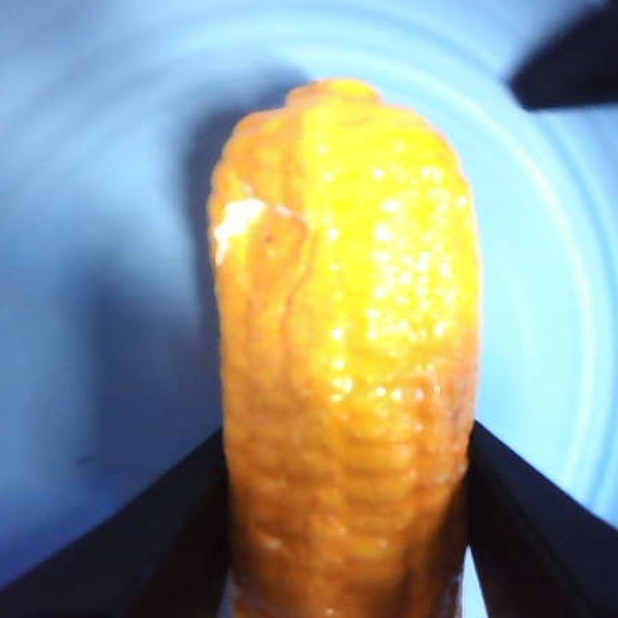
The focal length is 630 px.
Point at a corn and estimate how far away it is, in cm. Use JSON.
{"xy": [342, 368], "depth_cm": 8.8}
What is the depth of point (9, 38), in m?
0.10
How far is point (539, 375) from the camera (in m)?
0.18
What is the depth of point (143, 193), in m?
0.13
